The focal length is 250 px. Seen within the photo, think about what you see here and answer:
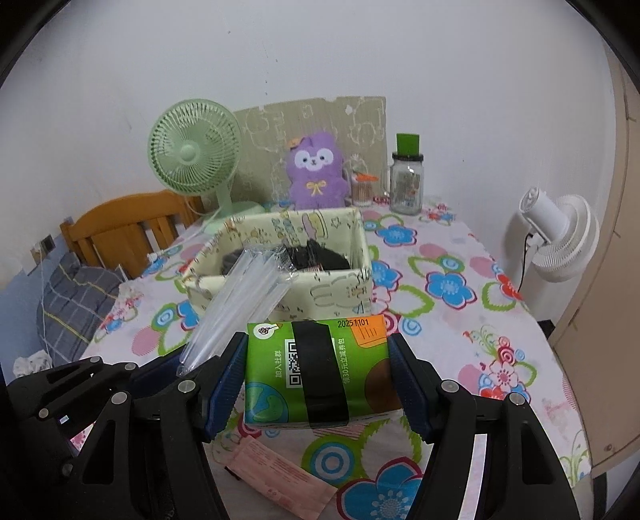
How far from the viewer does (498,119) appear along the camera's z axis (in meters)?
0.462

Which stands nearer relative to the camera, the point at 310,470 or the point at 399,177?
the point at 310,470

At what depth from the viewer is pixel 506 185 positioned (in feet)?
1.882

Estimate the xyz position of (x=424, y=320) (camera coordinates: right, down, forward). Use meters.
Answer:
(0.132, 0.057, 0.284)

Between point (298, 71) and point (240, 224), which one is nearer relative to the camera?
point (240, 224)

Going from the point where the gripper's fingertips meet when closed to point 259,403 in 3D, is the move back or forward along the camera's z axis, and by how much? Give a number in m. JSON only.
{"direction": "back", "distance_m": 0.035}

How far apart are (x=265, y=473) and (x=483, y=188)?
0.823 metres

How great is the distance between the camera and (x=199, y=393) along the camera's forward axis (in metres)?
0.070

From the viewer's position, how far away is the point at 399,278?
0.357 meters

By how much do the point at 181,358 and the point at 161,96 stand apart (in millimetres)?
795

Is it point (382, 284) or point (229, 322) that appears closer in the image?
point (229, 322)

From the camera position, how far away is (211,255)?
0.960 feet

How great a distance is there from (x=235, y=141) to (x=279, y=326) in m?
0.444

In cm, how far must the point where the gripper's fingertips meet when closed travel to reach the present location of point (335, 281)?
9.5

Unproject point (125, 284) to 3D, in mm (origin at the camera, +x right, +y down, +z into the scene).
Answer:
(-627, 32, 622)

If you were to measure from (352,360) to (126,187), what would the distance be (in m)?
0.974

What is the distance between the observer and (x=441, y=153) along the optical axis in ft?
1.837

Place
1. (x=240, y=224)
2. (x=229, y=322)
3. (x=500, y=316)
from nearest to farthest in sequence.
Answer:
(x=229, y=322) < (x=500, y=316) < (x=240, y=224)

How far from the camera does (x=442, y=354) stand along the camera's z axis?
24.0 cm

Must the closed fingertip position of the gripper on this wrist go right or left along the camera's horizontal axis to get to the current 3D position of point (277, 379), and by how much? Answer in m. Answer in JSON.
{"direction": "left", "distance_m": 0.019}

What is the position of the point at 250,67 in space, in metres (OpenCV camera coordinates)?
(-0.178, -0.542, 0.459)

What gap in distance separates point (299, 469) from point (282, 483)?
0.019 m

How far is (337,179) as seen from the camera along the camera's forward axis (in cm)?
53.6

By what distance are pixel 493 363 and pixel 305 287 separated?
0.229m

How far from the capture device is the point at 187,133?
37.8 cm

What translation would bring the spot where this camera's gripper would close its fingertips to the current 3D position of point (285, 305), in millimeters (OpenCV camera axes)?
(-33, -7, 108)

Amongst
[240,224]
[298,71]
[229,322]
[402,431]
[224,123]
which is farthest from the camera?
[298,71]
